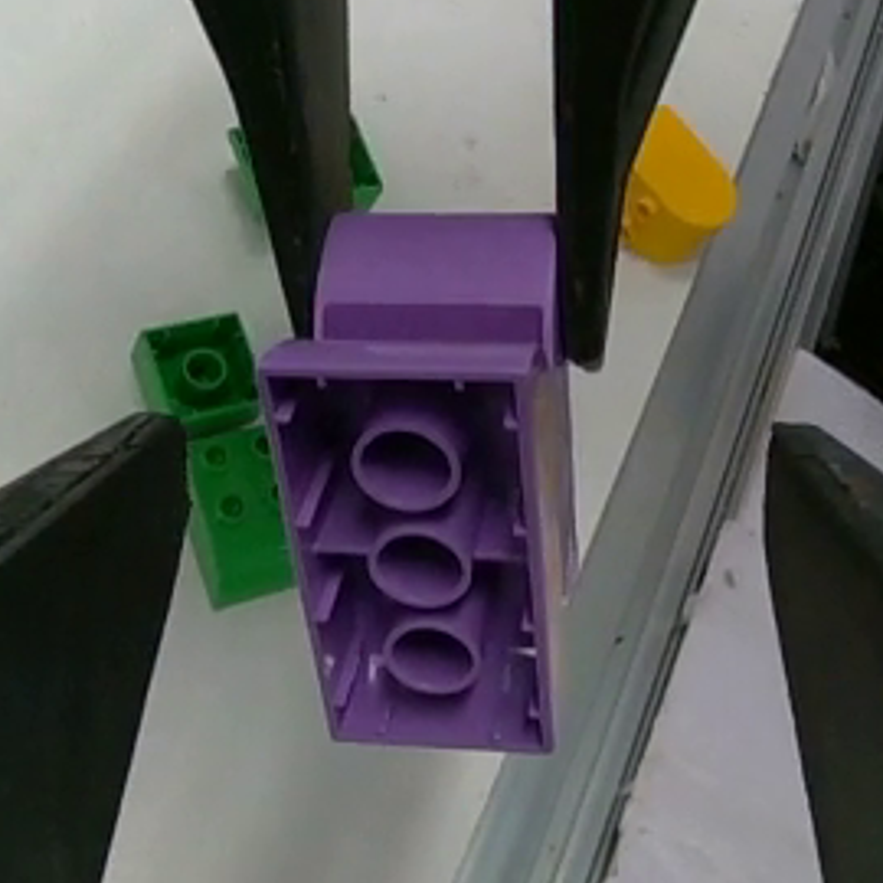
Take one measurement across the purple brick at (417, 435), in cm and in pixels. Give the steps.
Physical span ≈ 7.2 cm
Edges: (409, 218), (429, 744)
Span in the image = √((429 − 409)² + (744 − 218)²) = 526 px
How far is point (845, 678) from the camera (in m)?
0.110
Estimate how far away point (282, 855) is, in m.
0.358
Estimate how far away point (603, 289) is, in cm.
17.4
